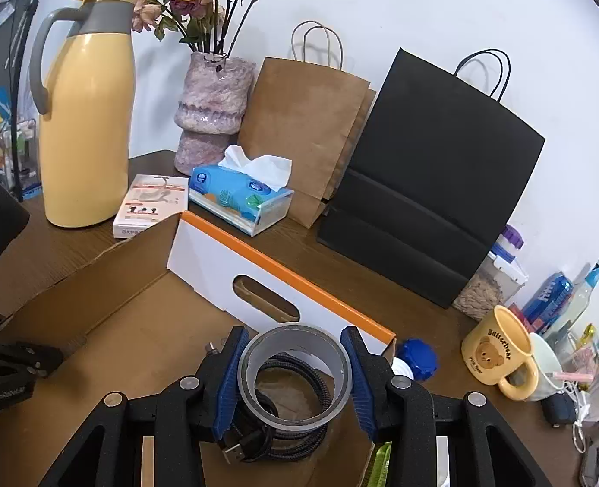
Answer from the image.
Input: How far back from the lens is the spot at pixel (408, 67)? (in mm) Digits only.
Output: 277
Input: the depth at the spot at pixel (196, 170)? (in mm) Digits only.
Output: 368
Input: Relative to the camera, is the spot at pixel (485, 248) farther off than the spot at pixel (342, 444)? (yes/no)
Output: Yes
